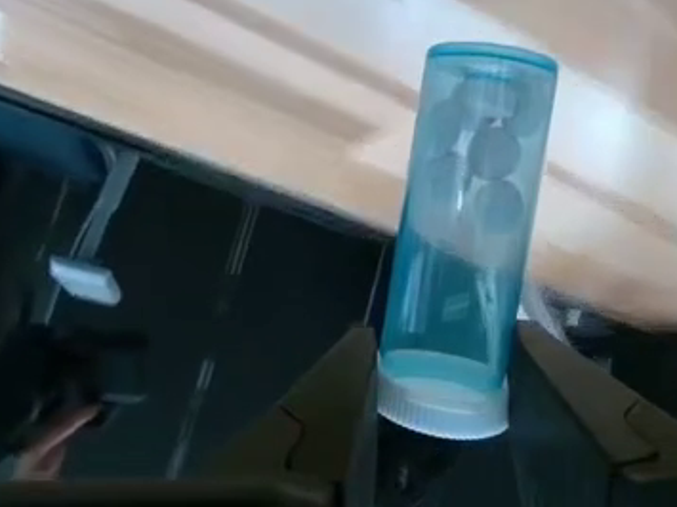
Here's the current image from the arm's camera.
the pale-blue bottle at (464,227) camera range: 4.0 in
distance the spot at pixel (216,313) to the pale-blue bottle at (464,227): 47.3 in
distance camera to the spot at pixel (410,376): 3.9 in
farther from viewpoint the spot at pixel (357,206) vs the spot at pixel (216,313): the spot at pixel (216,313)
